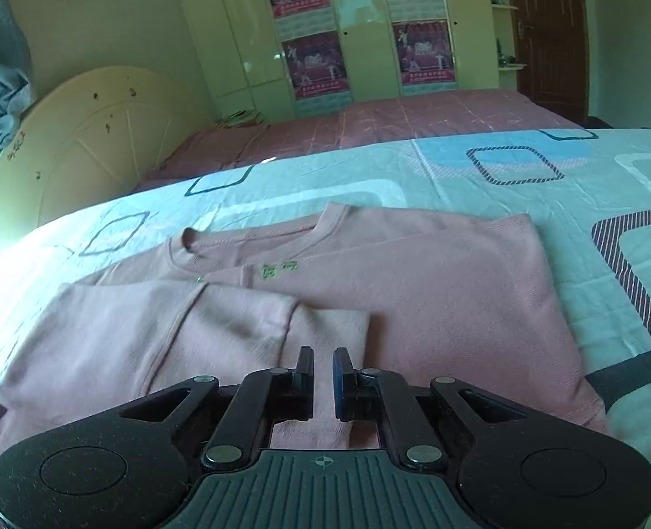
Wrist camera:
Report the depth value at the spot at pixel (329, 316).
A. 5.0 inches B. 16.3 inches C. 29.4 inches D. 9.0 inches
D
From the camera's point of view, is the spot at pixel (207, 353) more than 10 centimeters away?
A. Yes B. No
A
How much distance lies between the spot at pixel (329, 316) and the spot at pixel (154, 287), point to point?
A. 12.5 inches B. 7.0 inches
B
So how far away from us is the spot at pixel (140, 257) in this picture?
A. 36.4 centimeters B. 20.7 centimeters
A
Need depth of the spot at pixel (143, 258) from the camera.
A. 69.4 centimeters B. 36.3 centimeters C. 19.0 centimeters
B
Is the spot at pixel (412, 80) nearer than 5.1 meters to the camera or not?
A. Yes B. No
A
